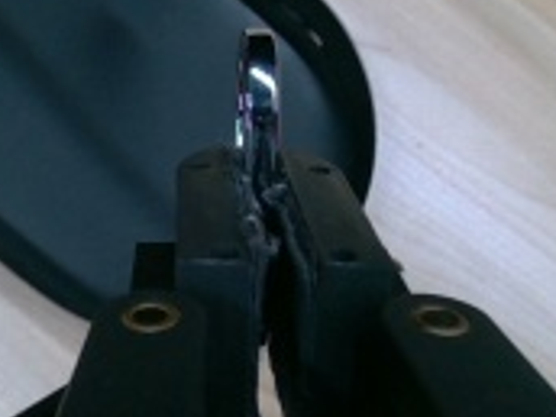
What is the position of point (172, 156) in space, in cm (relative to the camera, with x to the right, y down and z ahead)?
(-4.3, -2.1, 28.3)

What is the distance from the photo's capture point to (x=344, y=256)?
0.274ft

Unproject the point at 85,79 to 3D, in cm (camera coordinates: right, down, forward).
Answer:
(-7.9, -5.3, 28.0)

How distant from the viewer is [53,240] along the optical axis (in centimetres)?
27.2

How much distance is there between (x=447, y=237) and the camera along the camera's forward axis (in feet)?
0.989

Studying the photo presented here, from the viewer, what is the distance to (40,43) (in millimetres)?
278

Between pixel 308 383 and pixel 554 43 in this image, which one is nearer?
pixel 308 383

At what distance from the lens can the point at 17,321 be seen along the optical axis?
0.269m

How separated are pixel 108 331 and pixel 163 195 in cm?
21.3

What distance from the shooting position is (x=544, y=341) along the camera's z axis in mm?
304

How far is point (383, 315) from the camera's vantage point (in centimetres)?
7.7

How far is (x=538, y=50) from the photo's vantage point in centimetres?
31.7

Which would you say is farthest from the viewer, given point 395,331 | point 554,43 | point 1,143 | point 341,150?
point 554,43

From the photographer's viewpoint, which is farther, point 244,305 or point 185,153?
point 185,153

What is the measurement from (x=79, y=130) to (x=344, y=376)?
0.219 meters

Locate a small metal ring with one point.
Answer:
(256, 92)

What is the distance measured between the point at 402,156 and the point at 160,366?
24.6cm

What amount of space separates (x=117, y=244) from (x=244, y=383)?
202mm
